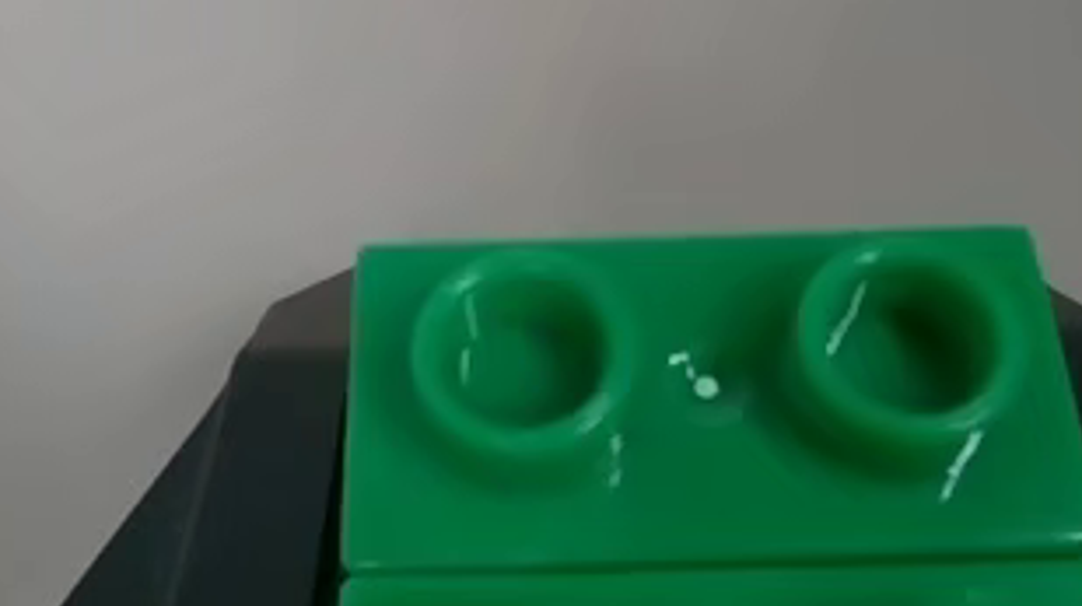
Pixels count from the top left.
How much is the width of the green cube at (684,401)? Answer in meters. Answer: 0.017 m
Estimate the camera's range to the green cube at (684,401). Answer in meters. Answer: 0.070 m
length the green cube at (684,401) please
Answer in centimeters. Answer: 3.7 cm
